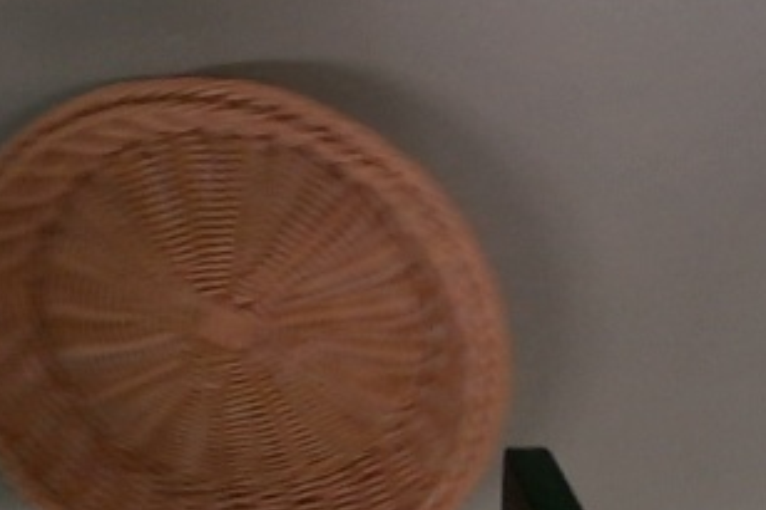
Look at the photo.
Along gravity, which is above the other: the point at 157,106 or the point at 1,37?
the point at 157,106
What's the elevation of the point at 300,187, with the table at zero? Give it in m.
0.017 metres
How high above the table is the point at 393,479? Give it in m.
0.033 metres
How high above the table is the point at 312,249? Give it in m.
0.018 metres
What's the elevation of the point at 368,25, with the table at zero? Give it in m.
0.000 metres
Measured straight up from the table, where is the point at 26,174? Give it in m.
0.040 metres
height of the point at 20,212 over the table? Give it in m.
0.032 metres
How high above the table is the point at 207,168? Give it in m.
0.015 metres
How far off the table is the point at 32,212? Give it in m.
0.026 metres
